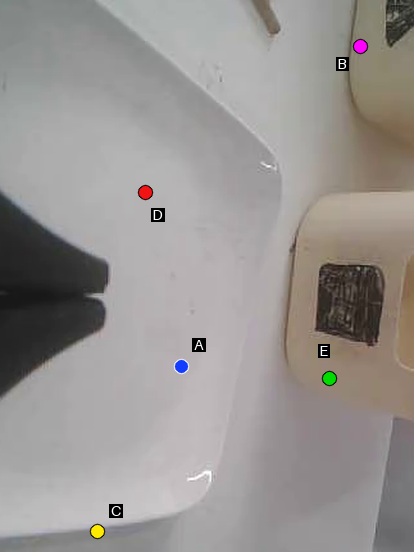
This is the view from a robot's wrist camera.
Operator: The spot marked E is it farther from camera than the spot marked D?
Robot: yep
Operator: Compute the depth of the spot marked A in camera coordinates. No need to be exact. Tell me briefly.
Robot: 15 inches from the camera.
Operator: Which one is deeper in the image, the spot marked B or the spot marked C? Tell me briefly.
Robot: The spot marked B sits farther back.
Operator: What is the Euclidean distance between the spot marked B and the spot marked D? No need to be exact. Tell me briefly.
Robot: Just about 10 inches.
